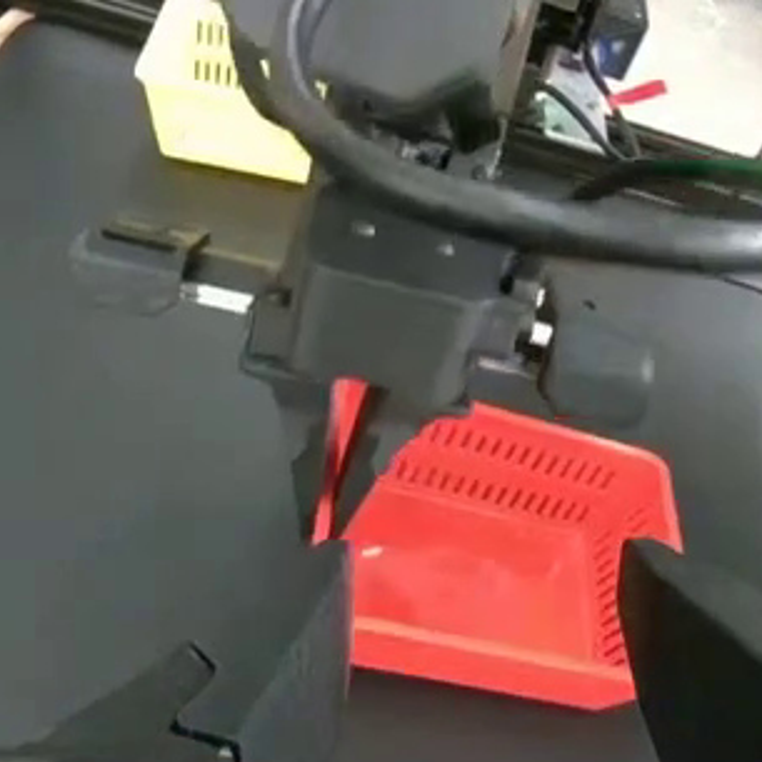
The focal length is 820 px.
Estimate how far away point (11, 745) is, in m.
0.276
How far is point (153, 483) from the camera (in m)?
0.357
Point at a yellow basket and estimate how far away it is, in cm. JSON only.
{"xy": [211, 126], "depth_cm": 49.5}
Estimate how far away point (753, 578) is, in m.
0.409
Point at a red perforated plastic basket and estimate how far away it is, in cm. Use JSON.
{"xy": [503, 510], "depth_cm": 37.6}
